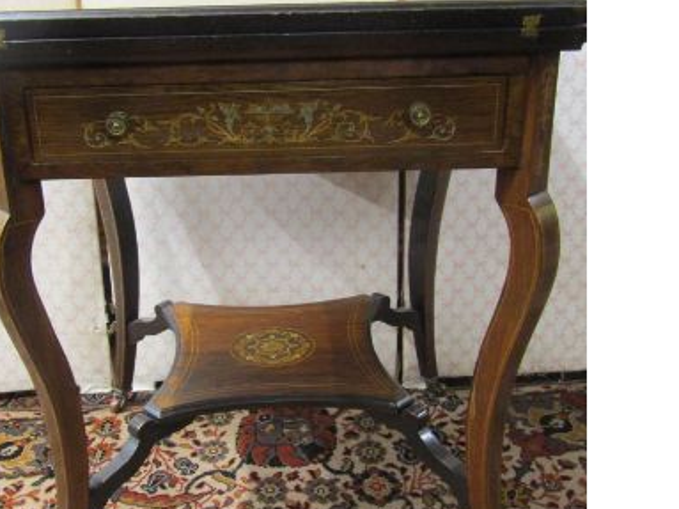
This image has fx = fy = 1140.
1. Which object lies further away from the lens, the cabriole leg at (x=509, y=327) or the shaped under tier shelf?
The shaped under tier shelf
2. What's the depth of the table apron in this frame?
42.2 inches
